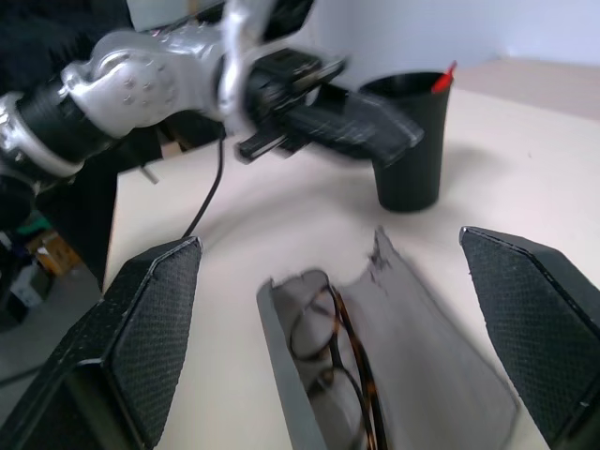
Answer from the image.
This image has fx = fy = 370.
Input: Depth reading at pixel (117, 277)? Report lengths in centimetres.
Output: Roughly 7.2 cm
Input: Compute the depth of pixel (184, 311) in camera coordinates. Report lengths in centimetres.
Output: Roughly 8.5 cm
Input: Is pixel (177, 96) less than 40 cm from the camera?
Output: Yes
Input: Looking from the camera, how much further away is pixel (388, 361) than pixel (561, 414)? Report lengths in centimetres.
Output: Roughly 16.0 cm
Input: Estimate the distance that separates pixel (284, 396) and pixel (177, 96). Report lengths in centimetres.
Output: Roughly 20.1 cm
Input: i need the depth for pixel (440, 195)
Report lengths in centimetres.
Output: Roughly 36.4 cm
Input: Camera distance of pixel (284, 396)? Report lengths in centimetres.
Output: Roughly 20.4 cm
